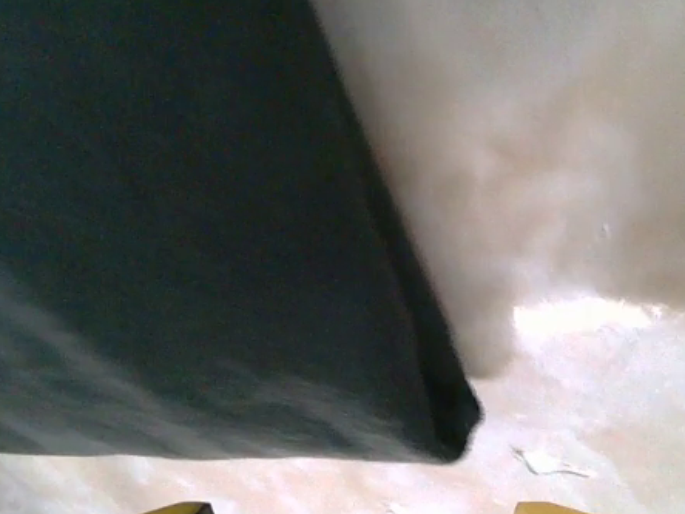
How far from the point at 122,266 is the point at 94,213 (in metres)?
0.012

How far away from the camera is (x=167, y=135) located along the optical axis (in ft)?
0.346

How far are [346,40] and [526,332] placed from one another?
64mm

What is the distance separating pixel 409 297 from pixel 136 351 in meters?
0.060

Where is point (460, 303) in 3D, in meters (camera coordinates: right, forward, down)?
(0.024, 0.122, 0.009)

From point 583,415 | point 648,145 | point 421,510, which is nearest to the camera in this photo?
point 648,145

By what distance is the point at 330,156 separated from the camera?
105 mm

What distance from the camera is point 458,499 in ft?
0.501

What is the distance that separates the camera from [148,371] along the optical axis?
134 mm

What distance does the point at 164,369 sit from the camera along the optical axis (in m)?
0.132

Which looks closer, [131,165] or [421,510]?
[131,165]

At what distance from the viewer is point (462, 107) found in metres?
0.103

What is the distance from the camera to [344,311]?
4.21 inches

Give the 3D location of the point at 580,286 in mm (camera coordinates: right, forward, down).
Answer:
(43, 108, 5)

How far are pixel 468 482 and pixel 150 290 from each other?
89 millimetres

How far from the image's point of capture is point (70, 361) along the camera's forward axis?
0.144 m

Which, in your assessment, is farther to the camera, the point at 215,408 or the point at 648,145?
the point at 215,408

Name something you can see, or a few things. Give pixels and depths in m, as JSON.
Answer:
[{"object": "black t-shirt", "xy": [144, 189], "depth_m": 0.112}]
